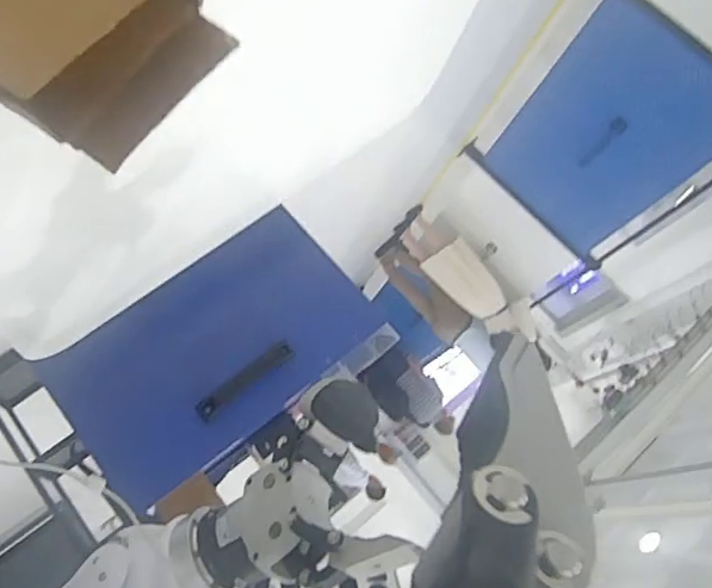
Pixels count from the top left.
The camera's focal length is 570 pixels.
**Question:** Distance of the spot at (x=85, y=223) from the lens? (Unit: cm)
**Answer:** I'd estimate 42.2 cm.

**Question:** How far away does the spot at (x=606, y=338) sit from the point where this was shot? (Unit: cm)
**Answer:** I'd estimate 654.5 cm.

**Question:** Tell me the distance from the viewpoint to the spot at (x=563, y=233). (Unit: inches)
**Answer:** The camera is 159.3 in from the spot at (x=563, y=233).

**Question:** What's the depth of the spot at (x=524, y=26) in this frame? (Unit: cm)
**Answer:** Somewhere near 310.8 cm.

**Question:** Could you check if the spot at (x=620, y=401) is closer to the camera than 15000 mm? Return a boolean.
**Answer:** True

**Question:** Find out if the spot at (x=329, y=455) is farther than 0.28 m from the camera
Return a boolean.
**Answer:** True

